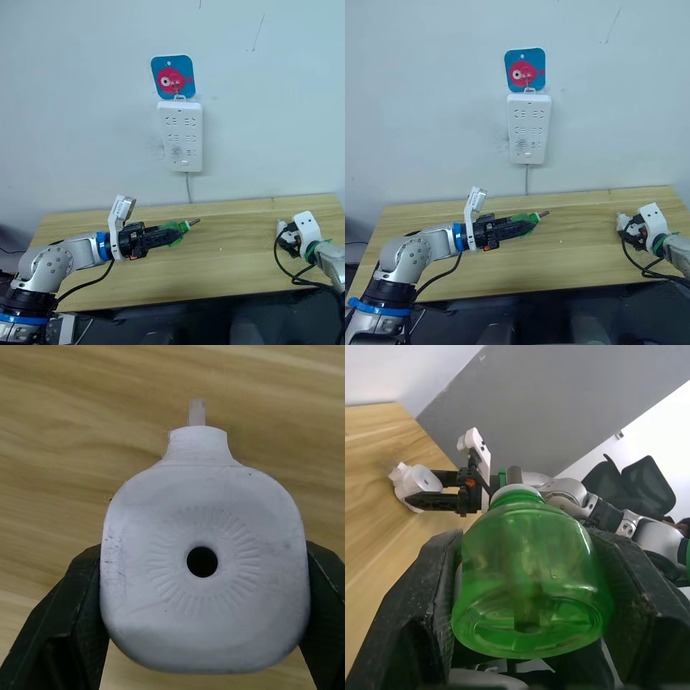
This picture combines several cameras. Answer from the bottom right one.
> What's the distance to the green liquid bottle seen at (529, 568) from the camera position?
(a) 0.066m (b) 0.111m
a
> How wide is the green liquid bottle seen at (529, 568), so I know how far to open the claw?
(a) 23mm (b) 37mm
b
